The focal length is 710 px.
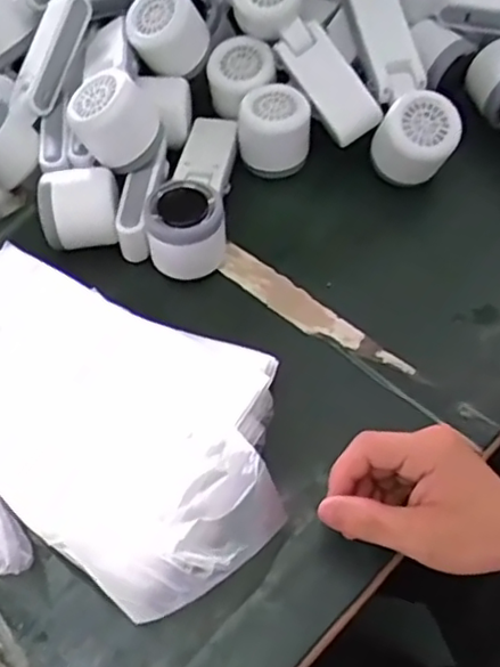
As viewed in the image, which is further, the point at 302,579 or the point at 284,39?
the point at 284,39

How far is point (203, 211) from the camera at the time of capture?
0.53 meters

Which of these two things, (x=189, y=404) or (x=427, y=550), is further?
(x=189, y=404)

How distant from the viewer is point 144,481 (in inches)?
16.32

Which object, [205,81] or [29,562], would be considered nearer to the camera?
[29,562]

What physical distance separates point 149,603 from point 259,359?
0.593ft

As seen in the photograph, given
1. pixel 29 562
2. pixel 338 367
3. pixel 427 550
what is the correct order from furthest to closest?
1. pixel 338 367
2. pixel 29 562
3. pixel 427 550

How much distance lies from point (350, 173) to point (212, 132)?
0.417 ft

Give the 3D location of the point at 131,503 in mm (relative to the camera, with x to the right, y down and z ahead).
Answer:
(-69, 98, 400)

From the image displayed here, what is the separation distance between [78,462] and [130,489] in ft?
0.13

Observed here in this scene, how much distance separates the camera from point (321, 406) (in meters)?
0.52

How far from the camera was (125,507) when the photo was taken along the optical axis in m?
0.40

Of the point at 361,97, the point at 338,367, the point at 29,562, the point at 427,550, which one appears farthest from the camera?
the point at 361,97

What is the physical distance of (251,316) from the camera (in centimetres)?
54.4

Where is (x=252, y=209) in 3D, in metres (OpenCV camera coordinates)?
(0.001, -0.102, 0.598)

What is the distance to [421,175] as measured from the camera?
57.1cm

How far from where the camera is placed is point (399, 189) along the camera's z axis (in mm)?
589

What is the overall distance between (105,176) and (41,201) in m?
0.05

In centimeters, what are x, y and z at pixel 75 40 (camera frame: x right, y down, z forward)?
(-14.7, -24.5, 60.9)

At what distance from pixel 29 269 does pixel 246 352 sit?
16.6 cm

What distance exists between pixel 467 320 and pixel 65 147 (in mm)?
336

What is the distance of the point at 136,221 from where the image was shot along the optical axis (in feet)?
1.73

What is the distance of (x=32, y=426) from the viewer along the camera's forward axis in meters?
0.44
